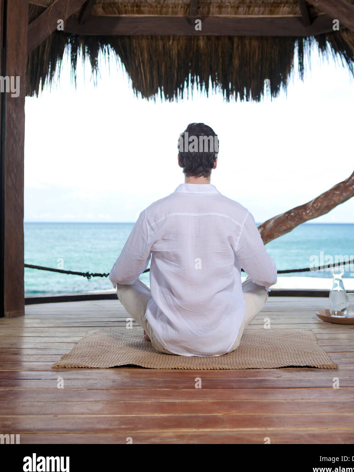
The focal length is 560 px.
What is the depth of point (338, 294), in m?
3.037
